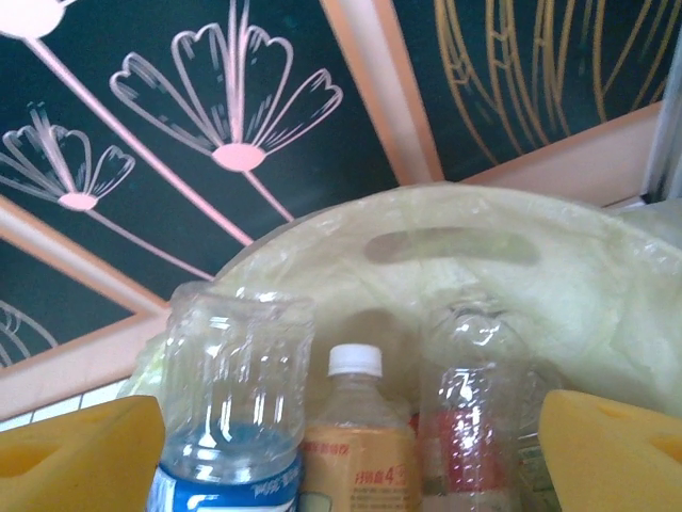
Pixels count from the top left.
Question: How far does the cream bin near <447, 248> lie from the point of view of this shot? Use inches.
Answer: ~8.7in

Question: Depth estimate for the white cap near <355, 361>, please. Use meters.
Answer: ~0.224m

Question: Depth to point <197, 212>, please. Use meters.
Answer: ~0.403m

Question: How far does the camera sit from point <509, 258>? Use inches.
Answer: ~8.1in

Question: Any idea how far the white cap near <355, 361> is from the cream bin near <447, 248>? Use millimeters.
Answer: ~77mm

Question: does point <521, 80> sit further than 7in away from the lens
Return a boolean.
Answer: true

